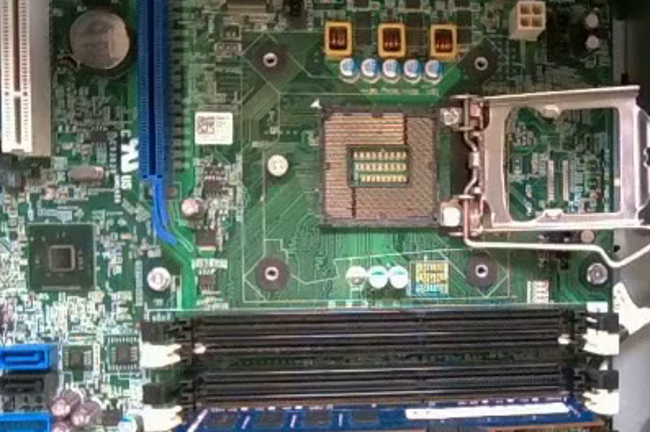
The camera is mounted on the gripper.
To reach the ram, which way would the motherboard near (266, 190) need to slide across the image, right or left?
=> Right.
Would a 0.73 inches gap between the fingers be wide enough for the CPU socket?
=> No.
quick one: does the motherboard near (266, 190) move right or left to get to the CPU socket?
=> Right.
To get to the ram, what vertical direction in the photo does the motherboard near (266, 190) need to move in?
=> Down.
Compared to the ram, which way vertically is the CPU socket in the image, down or up?
=> Up.
